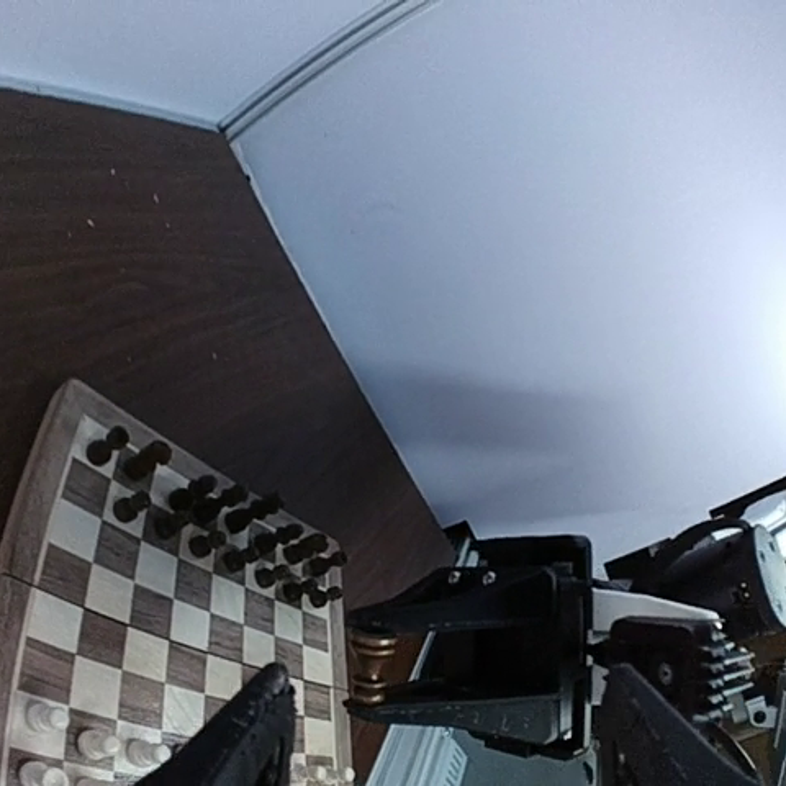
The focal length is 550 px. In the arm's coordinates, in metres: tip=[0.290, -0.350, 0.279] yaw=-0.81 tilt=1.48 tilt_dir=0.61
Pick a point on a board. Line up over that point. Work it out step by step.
Board: pixel (118, 629)
Going straight down, the gripper lands at: (13, 752)
Offset right in the picture ≈ 0.027 m
Offset up in the picture ≈ 0.097 m
Picture right, in the arm's axes = (cos(yaw), sin(yaw)) = (cos(-0.81), sin(-0.81)) = (0.689, -0.724)
Picture up, in the arm's axes = (-sin(yaw), cos(yaw)) = (0.724, 0.689)
Move = offset right × picture right + offset up × picture up = 0.027 × (0.689, -0.724) + 0.097 × (0.724, 0.689) = (0.089, 0.047) m
Target = tip + move = (0.290, -0.350) + (0.089, 0.047) = (0.379, -0.303) m
Distance to move = √(0.089² + 0.047²) = 0.101 m
Already lined up (within 0.02 m)? 0.101 ≥ 0.02, so no
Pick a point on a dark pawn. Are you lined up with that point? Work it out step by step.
Dark pawn: pixel (99, 451)
Going straight down, the gripper lands at: (13, 752)
Offset right in the picture ≈ -0.042 m (as if seen from straight overhead; perspective puts the point's pixel right of the landing spot)
Offset up in the picture ≈ 0.179 m
Picture right, in the arm's axes = (cos(yaw), sin(yaw)) = (cos(-0.81), sin(-0.81)) = (0.689, -0.724)
Picture up, in the arm's axes = (-sin(yaw), cos(yaw)) = (0.724, 0.689)
Move = offset right × picture right + offset up × picture up = -0.042 × (0.689, -0.724) + 0.179 × (0.724, 0.689) = (0.101, 0.154) m
Target = tip + move = (0.290, -0.350) + (0.101, 0.154) = (0.391, -0.196) m
Distance to move = √(0.101² + 0.154²) = 0.184 m
Lined up (within 0.02 m)? 0.184 ≥ 0.02, so no
